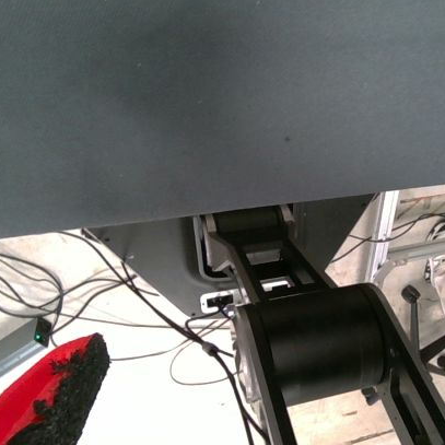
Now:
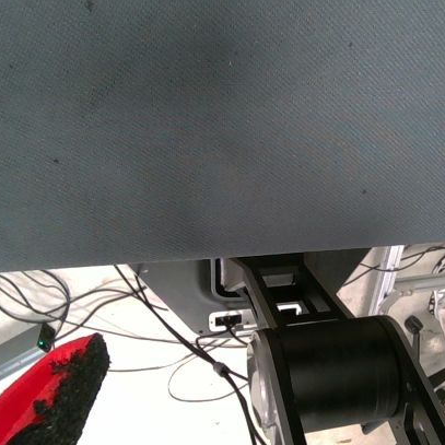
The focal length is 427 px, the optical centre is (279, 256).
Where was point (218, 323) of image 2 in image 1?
[209, 304]
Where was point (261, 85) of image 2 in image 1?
[147, 22]
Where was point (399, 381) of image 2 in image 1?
[383, 347]
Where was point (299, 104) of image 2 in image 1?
[194, 41]
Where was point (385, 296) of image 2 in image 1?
[379, 267]
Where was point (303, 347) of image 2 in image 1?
[283, 319]
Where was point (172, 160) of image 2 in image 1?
[62, 113]
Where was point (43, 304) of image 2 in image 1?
[36, 298]
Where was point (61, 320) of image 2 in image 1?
[56, 313]
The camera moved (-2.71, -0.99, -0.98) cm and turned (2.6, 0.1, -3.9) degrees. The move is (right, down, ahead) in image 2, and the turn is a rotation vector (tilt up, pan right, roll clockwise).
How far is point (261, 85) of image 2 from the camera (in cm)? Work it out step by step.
In image 1: (147, 22)
Lens distortion: small
Without the rotation = (147, 22) rotated by (-2.6, -0.1, 3.9) degrees = (165, 38)
Disparity in x = 165 - 261 = -96 px
Pixels from centre = 165 - 279 = -114 px
Depth = (focal length * move right - pixels from centre * move ahead) / disparity = (427 * (-2.71) - (-114) * (-0.98)) / (-96) = (-1157.17 - 111.72) / (-96) = -1268.89 / (-96) = 13.2 cm
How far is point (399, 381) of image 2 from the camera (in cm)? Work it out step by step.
In image 1: (383, 347)
Lens distortion: small
Without the rotation = (383, 347) rotated by (-2.6, -0.1, 3.9) degrees = (376, 374)
Disparity in x = 376 - 399 = -23 px
Pixels from centre = 376 - 279 = 97 px
Depth = (focal length * move right - pixels from centre * move ahead) / disparity = (427 * (-2.71) - 97 * (-0.98)) / (-23) = (-1157.17 - (-95.06)) / (-23) = -1062.11 / (-23) = 46.2 cm
